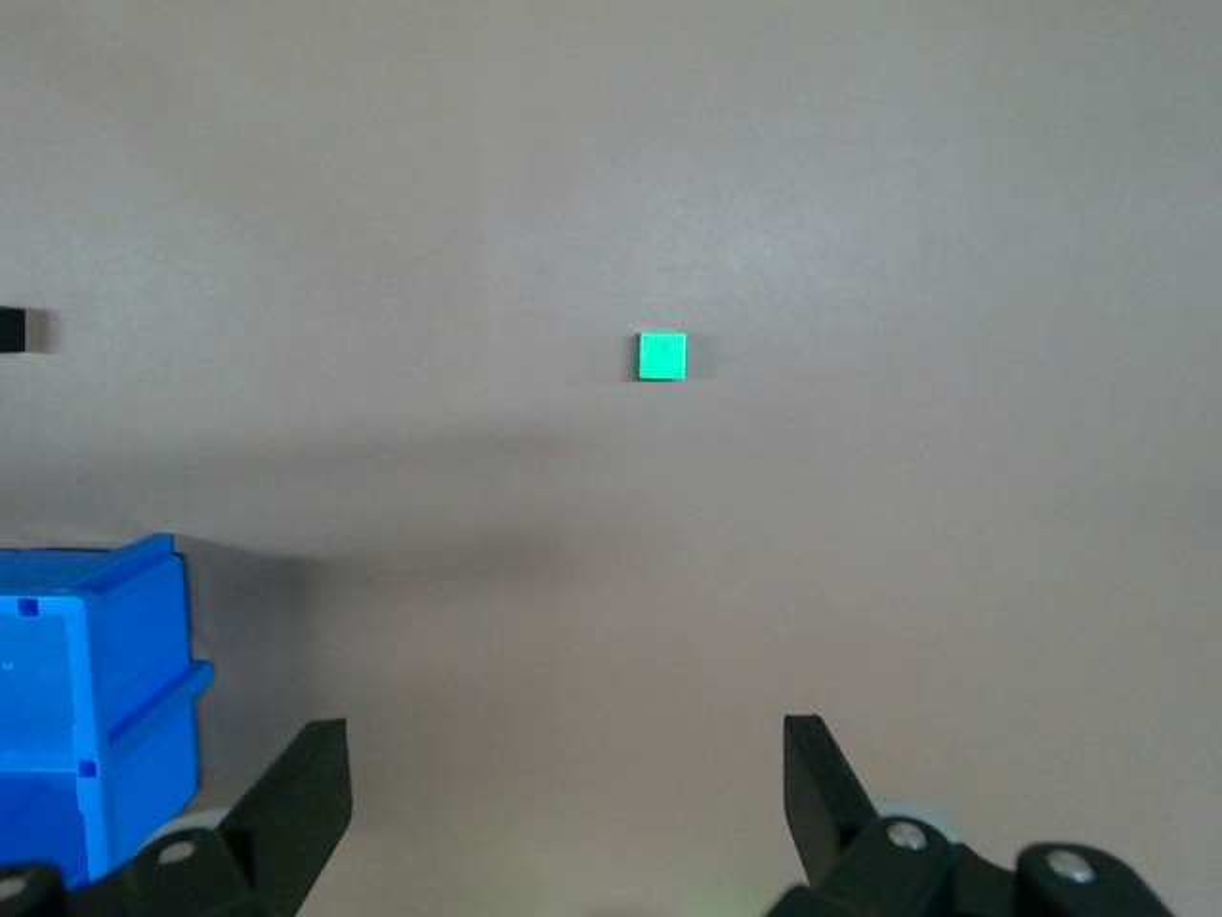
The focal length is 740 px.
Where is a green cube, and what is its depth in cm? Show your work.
Location: (663, 348)
Edge pixels: (662, 331), (662, 379)
Apparent size = 379 - 331 = 48 px
Actual size ≈ 3.7 cm
Distance from the camera = focal length × actual size / apparent size = 740 × 3.7 / 48 = 57.0 cm
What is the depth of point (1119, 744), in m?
0.661
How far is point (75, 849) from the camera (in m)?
0.575
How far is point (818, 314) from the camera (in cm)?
59.3
